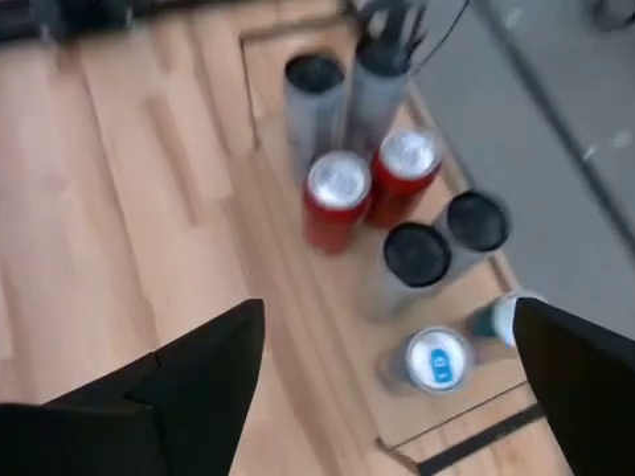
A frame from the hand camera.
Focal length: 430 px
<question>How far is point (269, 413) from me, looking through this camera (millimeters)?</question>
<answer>469 mm</answer>
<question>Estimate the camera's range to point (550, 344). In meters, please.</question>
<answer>0.09 m</answer>
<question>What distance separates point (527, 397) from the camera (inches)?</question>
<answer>19 in</answer>
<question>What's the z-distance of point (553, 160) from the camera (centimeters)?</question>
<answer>159 cm</answer>
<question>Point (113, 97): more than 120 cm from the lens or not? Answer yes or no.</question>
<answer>no</answer>
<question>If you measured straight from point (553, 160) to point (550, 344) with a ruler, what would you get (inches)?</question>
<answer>70 in</answer>
